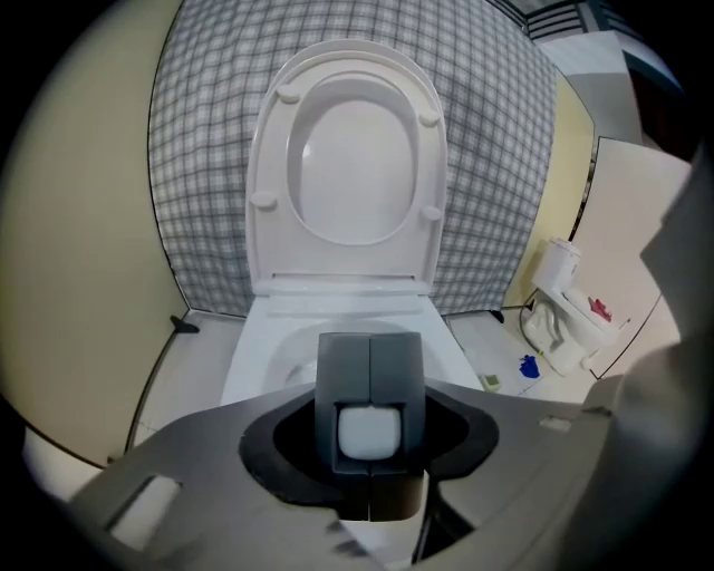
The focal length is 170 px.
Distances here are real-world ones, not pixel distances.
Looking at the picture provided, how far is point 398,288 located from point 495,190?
0.675 metres

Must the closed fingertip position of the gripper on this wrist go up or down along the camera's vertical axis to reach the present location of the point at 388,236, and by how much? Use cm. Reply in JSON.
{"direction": "up", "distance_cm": 14.3}

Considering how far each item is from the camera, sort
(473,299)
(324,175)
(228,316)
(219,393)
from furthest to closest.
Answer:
1. (473,299)
2. (228,316)
3. (219,393)
4. (324,175)

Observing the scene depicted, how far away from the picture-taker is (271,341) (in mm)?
232

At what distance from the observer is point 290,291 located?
0.966ft

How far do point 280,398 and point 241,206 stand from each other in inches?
24.96

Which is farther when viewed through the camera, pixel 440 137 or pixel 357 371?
pixel 440 137

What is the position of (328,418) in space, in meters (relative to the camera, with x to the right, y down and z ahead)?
(-0.015, 0.063, 0.067)

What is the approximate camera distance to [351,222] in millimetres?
325

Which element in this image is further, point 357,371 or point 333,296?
point 333,296

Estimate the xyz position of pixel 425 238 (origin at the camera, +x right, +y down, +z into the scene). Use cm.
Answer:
(13.3, -10.0, 32.2)

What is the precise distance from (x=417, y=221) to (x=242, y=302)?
2.476ft

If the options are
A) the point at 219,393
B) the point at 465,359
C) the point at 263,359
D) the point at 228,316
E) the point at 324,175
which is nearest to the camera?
the point at 263,359

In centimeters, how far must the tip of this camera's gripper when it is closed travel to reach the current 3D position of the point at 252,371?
17.8

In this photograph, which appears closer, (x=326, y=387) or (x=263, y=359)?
(x=326, y=387)

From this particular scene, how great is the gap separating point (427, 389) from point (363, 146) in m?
0.382

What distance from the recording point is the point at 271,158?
0.692ft

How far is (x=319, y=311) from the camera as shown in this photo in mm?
287

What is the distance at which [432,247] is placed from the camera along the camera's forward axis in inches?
12.85

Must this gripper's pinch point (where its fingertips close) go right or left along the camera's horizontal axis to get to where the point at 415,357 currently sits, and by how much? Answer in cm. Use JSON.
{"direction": "right", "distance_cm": 2.1}

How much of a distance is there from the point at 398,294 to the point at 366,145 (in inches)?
12.11

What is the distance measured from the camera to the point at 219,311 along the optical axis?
69.9 centimetres

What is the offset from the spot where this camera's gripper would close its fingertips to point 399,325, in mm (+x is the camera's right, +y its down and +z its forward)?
(64, 16, 187)

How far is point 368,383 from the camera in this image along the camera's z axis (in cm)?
7.5

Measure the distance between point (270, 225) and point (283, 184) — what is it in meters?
0.072

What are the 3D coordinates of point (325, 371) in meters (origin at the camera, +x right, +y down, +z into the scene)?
(-0.017, 0.042, 0.078)

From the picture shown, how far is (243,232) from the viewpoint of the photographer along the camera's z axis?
51.9 cm
